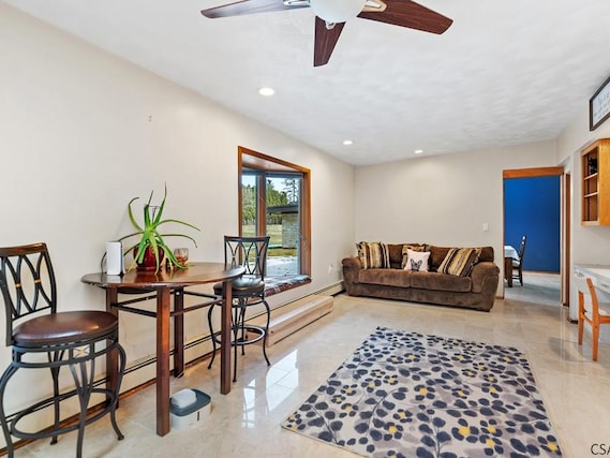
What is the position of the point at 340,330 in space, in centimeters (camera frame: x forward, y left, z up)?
(360, -42, -119)

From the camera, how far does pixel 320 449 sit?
1689 millimetres

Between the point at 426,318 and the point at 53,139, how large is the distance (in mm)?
4180

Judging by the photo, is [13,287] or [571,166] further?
[571,166]

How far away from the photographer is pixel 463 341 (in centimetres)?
319

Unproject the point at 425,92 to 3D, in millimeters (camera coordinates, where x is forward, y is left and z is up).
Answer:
(2884, -1142, 1287)

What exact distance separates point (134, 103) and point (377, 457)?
286 cm

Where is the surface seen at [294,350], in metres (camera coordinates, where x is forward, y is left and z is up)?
(3.07, 0.10, -1.20)

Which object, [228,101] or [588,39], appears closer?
[588,39]

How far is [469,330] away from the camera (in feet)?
11.6

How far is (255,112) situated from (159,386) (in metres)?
2.71

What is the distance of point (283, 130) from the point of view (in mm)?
4050

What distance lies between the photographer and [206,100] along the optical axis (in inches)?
119

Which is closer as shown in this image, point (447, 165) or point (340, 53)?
point (340, 53)

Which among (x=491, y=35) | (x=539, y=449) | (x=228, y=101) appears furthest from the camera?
(x=228, y=101)

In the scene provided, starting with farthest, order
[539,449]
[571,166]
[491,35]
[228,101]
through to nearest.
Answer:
[571,166], [228,101], [491,35], [539,449]

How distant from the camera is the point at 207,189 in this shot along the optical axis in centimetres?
304

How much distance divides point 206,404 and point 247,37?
2.41 meters

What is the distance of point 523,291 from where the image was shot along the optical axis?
18.3ft

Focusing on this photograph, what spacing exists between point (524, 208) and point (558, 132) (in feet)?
14.3

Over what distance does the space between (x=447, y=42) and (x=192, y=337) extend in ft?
10.3

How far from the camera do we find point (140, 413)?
2.08 m

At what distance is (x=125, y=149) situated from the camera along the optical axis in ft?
7.81
